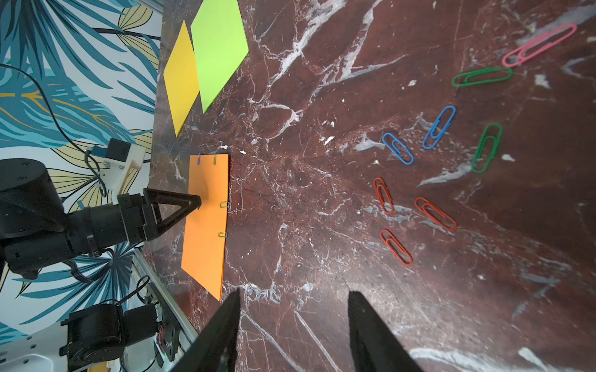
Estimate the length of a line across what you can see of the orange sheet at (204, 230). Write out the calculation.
Actual size ~ 21.2 cm
Opposite edges: (201, 284), (210, 155)
Apparent size = sqrt((210 - 201)**2 + (284 - 155)**2) = 129 px
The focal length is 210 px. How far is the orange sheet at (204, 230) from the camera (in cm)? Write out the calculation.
Depth = focal length * actual size / apparent size = 210 * 21.2 / 129 = 34.5 cm
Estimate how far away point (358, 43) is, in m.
0.19
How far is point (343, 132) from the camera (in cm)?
19.4
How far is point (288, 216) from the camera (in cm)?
23.6
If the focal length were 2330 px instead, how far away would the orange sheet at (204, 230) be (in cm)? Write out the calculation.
Depth = focal length * actual size / apparent size = 2330 * 21.2 / 129 = 382.9 cm
